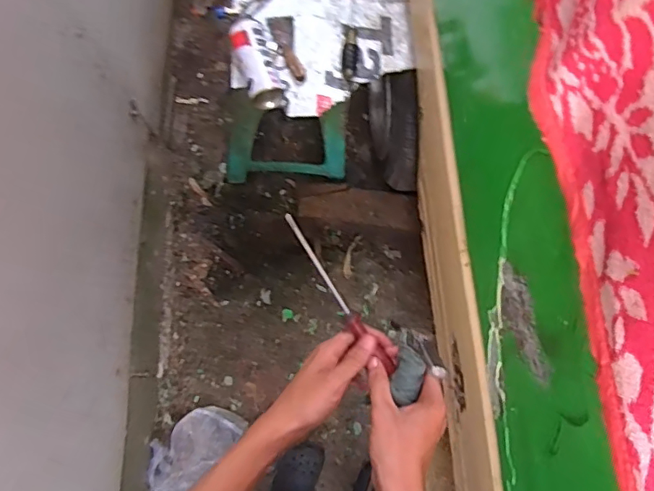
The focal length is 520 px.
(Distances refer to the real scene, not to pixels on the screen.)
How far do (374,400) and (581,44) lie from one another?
36.1cm

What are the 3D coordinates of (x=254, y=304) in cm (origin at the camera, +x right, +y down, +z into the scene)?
(-19.7, 16.0, 141.5)

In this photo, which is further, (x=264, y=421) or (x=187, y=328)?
(x=187, y=328)

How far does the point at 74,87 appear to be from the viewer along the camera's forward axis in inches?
36.97

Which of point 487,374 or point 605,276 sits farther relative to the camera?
point 487,374

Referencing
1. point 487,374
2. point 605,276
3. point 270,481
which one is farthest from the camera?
point 270,481

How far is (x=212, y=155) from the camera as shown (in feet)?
4.860

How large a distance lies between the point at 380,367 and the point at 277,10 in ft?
2.729

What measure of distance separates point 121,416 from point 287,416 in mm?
734

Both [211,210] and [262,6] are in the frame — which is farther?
[211,210]

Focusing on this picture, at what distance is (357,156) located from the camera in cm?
155.8

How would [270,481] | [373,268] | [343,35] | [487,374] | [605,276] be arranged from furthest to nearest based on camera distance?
[373,268] → [270,481] → [343,35] → [487,374] → [605,276]

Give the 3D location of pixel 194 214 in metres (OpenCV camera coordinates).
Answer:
(-0.371, -0.086, 1.449)

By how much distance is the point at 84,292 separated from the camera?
90.1cm

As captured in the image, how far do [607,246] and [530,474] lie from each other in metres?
0.345

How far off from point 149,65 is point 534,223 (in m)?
1.004

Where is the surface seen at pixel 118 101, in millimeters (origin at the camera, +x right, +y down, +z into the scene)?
(-429, -295, 1070)

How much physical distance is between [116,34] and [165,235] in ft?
1.769

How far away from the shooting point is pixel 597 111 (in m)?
0.441

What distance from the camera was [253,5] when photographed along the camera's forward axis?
41.49 inches

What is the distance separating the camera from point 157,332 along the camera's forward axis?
4.357 ft

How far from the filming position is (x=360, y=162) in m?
1.560

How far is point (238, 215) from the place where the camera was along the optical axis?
57.67 inches
